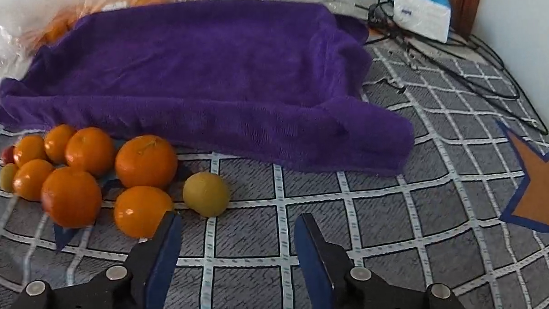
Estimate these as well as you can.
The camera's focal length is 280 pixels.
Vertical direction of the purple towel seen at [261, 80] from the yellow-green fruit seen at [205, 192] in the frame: up
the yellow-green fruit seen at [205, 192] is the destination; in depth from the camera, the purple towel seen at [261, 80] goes closer
